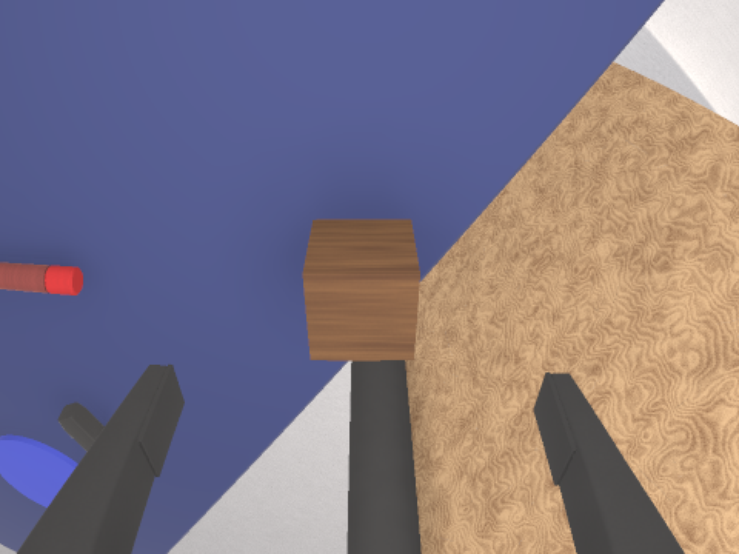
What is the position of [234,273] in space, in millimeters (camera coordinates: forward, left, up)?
(182, 49, 1)

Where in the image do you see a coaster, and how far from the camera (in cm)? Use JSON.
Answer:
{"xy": [31, 467], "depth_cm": 25.7}

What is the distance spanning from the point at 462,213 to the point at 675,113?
53.8cm

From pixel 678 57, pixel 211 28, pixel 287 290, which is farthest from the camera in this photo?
pixel 678 57

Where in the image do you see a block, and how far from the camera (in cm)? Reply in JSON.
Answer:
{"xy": [362, 290], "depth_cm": 14.6}

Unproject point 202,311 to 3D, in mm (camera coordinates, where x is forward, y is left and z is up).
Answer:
(192, 65, -14)

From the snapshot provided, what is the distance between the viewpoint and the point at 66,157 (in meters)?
0.154

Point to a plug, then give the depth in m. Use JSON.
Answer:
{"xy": [80, 425], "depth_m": 0.218}

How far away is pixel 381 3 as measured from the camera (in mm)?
131

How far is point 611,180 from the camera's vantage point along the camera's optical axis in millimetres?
595

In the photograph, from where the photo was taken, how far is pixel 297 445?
1.343 meters

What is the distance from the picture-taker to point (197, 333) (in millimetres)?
198

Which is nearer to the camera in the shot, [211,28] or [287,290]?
[211,28]

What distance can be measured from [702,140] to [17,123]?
23.90 inches

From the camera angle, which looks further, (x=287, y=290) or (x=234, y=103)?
(x=287, y=290)

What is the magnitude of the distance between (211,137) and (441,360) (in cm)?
64.0

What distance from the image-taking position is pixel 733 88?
0.786 meters

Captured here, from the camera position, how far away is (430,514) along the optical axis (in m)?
0.583

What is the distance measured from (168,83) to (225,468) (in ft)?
0.641

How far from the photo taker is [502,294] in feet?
2.282
